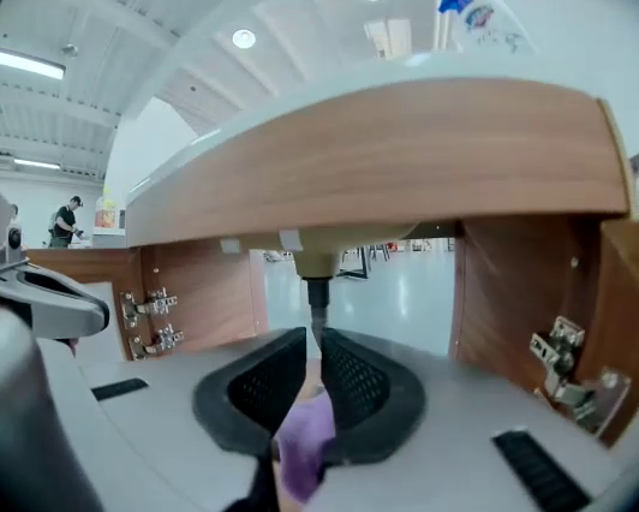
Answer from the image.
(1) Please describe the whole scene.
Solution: The camera looks into an open wood-coloured cabinet under a white countertop, with a dark pipe coming down from a beige basin. A black gripper reaches in over the grey cabinet floor, with something purple just below its fingers. Behind it is a bright room with a white ceiling, strip lights and a person in dark clothes.
(2) The spot at (451,179) or the drain pipe at (314,287), which one's closer?
Solution: the spot at (451,179)
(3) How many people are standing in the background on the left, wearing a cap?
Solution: One person wearing a cap is standing there.
(4) Find the distance between the spot at (448,189) and the camera. Give it in millimetres. No need to be exact.
Solution: 68 mm
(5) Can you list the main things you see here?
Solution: There is a wooden cabinet with open doors and metal hinges, a basin underside with a dark pipe, a black two-fingered gripper, something purple, and a person in the background.
(6) What distance separates the spot at (207,228) from the camera? Give it in millimetres. No need to be exact.
Solution: 124 mm
(7) Distance of the spot at (477,268) from camera < 600 mm? Reply YES or NO.
Solution: YES
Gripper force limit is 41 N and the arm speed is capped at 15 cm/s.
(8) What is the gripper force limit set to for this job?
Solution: The gripper force limit is set to 41 N.
